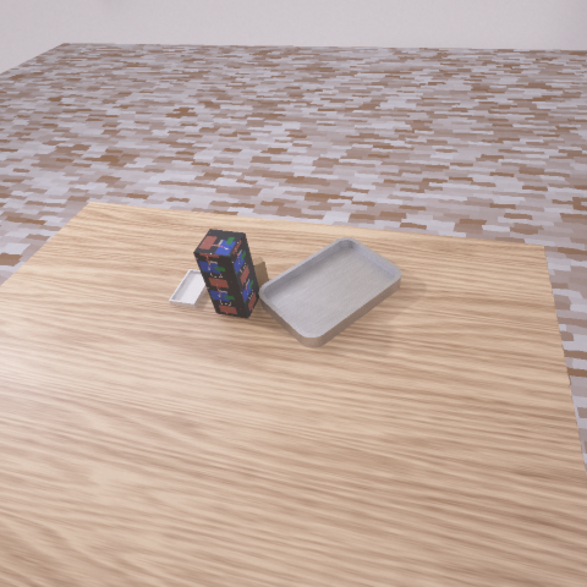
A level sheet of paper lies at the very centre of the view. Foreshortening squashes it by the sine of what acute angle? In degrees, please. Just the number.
46
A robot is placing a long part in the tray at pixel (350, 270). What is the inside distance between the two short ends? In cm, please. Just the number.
20
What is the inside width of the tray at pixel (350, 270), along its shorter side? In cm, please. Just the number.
14
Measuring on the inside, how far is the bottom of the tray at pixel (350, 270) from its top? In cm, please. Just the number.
2
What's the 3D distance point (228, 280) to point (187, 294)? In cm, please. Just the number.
14
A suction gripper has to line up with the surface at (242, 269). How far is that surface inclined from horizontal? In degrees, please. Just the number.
90
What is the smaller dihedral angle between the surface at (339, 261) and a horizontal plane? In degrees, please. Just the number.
0
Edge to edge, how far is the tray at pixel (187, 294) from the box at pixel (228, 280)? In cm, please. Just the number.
4
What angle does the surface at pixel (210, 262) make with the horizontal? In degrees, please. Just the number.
90
